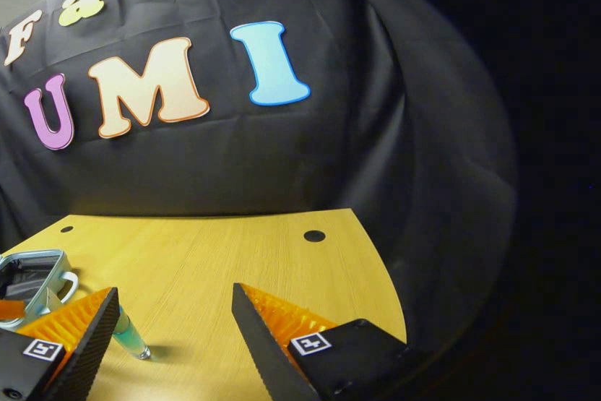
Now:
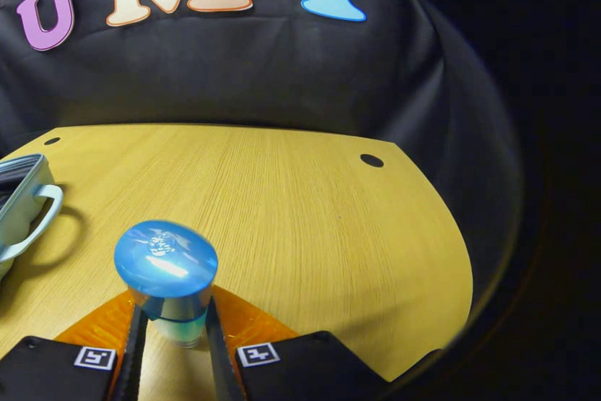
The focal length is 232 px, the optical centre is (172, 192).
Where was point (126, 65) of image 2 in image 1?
[118, 171]
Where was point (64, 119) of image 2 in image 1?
[75, 208]
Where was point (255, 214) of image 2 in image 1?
[197, 294]
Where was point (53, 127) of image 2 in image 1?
[66, 214]
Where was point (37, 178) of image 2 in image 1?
[60, 268]
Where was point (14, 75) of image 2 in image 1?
[30, 165]
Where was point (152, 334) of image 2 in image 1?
[124, 358]
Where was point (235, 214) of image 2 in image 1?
[184, 294]
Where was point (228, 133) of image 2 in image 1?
[198, 226]
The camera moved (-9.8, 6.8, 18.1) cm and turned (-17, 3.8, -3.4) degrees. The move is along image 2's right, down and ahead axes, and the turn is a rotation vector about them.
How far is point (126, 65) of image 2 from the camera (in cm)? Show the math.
Match in image 1: (118, 171)
Lens distortion: too large to triangulate
Depth ~ 52.3 cm
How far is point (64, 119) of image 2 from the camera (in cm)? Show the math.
Match in image 1: (75, 208)
Lens distortion: too large to triangulate
Depth ~ 70.7 cm
